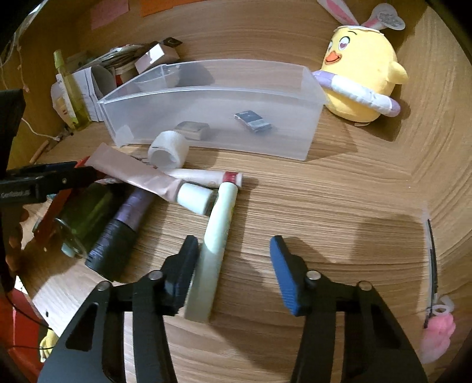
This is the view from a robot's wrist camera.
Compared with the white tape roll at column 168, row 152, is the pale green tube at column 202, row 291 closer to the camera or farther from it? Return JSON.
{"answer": "closer"}
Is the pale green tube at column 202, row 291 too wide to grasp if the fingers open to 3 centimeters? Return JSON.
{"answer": false}
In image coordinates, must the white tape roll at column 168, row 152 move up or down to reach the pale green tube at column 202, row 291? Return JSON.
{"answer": "down"}
